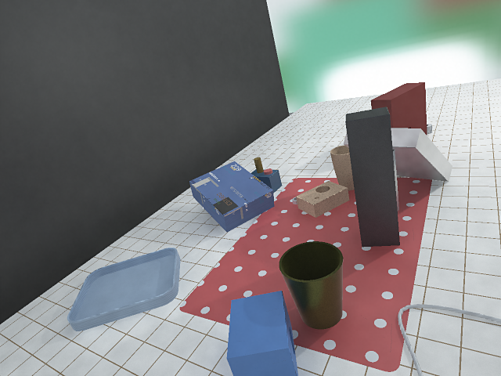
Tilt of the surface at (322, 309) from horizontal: 82°
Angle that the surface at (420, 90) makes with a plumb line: 1°
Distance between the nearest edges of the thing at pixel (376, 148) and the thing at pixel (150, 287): 290 mm
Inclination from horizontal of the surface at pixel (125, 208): 90°
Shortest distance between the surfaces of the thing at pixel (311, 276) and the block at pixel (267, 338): 8 mm
